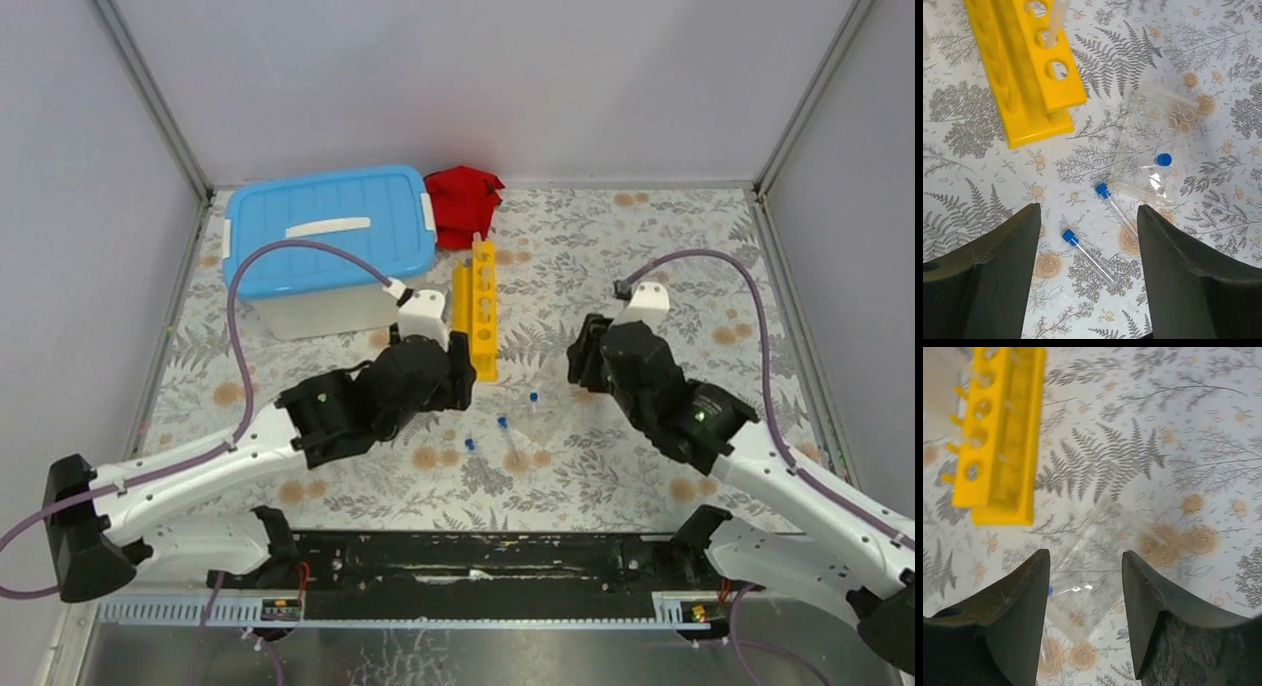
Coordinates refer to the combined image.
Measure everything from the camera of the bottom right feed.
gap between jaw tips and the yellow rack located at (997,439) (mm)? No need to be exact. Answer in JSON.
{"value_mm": 190}

